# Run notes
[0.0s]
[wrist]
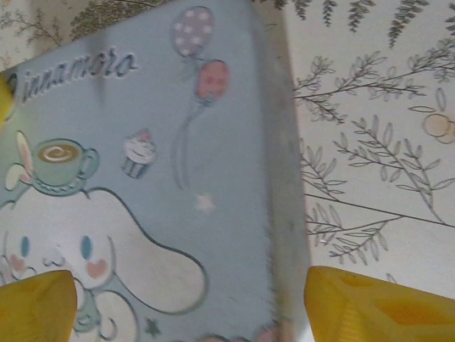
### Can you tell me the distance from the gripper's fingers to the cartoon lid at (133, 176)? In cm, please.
Approximately 3.9 centimeters.

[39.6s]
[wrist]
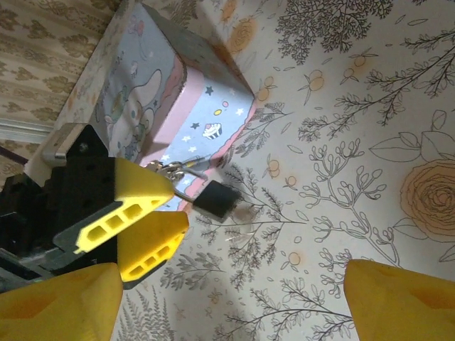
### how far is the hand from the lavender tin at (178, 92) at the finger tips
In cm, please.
Approximately 13.0 centimeters.

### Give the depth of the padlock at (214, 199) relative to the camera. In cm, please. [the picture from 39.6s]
Approximately 22.2 centimeters.

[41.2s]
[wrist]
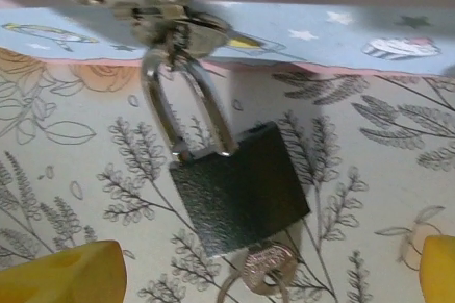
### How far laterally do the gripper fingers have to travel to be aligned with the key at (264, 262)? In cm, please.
Left: 0.2 centimeters.

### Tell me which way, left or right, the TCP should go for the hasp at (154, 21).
Left.

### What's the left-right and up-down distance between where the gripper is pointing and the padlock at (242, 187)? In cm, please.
Left: 0.7 centimeters, up: 0.7 centimeters.

